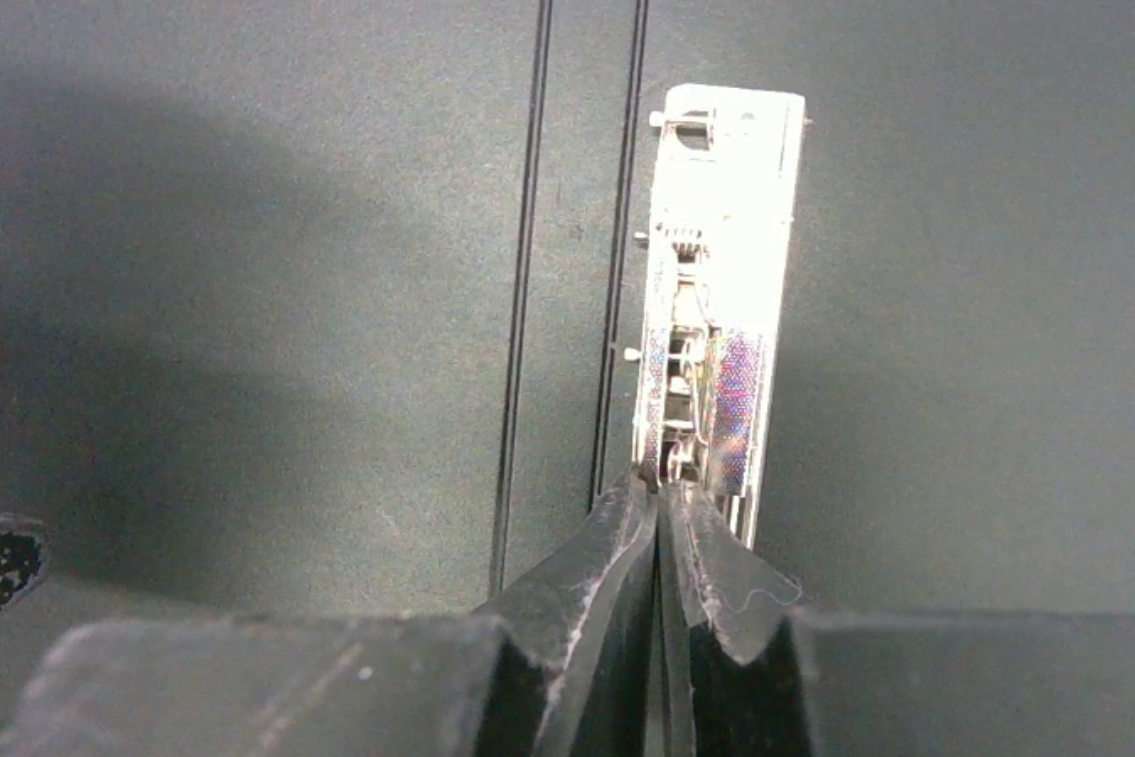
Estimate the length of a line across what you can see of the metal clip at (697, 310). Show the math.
True size ≈ 2.8 cm
Endpoints: (645, 304), (780, 321)
Size in pixels = √((780 − 645)² + (321 − 304)²) = 136 px
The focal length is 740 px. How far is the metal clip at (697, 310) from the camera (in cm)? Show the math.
Depth = focal length × true size ÷ size in pixels = 740 × 2.8 ÷ 136 = 15.2 cm
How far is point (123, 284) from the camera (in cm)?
15.4
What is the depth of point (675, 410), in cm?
15.7
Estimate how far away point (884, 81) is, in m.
0.154
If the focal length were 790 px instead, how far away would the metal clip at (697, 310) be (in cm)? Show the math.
Depth = focal length × true size ÷ size in pixels = 790 × 2.8 ÷ 136 = 16.3 cm
